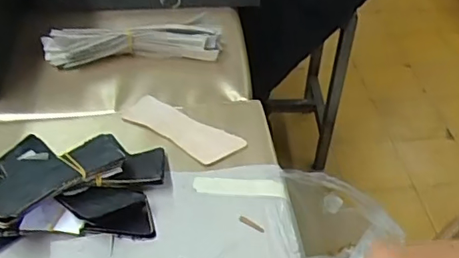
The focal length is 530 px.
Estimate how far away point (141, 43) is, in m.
0.631
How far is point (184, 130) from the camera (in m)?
0.550
